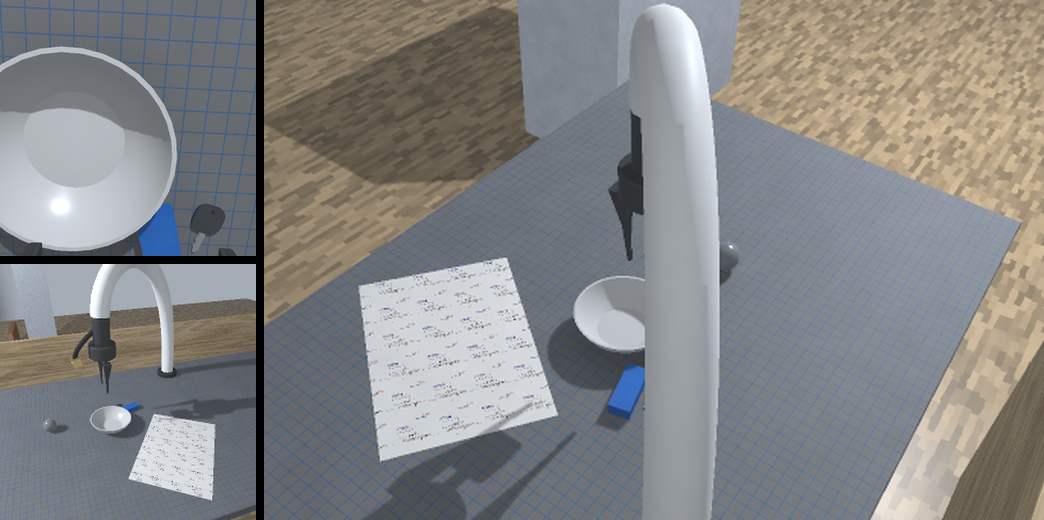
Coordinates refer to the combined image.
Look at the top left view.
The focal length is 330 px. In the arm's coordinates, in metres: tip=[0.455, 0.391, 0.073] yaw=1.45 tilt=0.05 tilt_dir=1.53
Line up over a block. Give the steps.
Block: pixel (161, 243)
Going straight down, the gripper lands at: (122, 136)
Error right in the picture ≈ 0.030 m
Error up in the picture ≈ -0.080 m
Picture right, in the arm's axes = (cos(yaw), sin(yaw)) = (cos(1.45), sin(1.45)) = (0.121, 0.993)
Picture up, in the arm's axes = (-sin(yaw), cos(yaw)) = (-0.993, 0.121)
Move = error right · picture right + error up · picture up = 0.030 · (0.121, 0.993) + (-0.080) · (-0.993, 0.121) = (0.083, 0.020) m
Target = tip + move = (0.455, 0.391) + (0.083, 0.020) = (0.538, 0.411) m
Length of the move = √(0.083² + 0.020²) = 0.085 m
Lined up before moving (within 0.02 m)? 0.085 ≥ 0.02, so no
